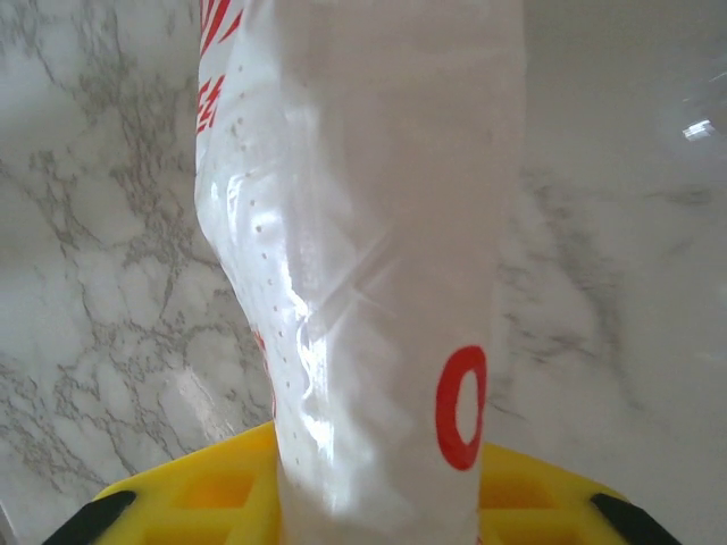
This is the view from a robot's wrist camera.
Out of the spot at (675, 476) and the spot at (385, 134), which one is the farther away?

The spot at (675, 476) is further.

How far off is the bottle near (364, 261) from whoever took this picture?

I'd estimate 5.7 cm.

Estimate how far from the lens the spot at (549, 244) is.

The depth is 16.3 cm.

Which is closer to the camera if you compare the spot at (495, 483) and the spot at (0, 259)?

Should be the spot at (495, 483).

What's the length of the vector from the bottle near (364, 261) to the spot at (159, 450)?

14.8 cm or so.

Guess how far the spot at (673, 407) is from the lens.

The spot at (673, 407) sits about 14.7 cm away.

What is the true 3D distance from the spot at (549, 244) to the spot at (673, 407)?

I get 6.7 cm.

